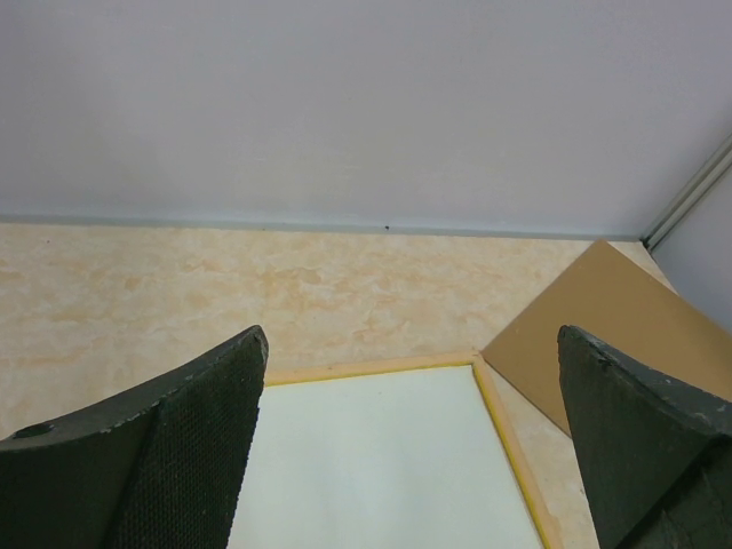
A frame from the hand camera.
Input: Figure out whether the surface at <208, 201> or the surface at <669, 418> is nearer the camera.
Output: surface at <669, 418>
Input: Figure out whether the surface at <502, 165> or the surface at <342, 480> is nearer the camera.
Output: surface at <342, 480>
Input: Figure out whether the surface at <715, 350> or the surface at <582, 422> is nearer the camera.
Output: surface at <582, 422>
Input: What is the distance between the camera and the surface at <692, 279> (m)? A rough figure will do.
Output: 0.85
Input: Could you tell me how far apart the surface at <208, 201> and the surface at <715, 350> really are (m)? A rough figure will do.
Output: 0.79
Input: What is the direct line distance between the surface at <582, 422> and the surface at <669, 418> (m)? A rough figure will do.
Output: 0.04
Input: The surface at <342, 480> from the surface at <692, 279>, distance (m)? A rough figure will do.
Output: 0.75
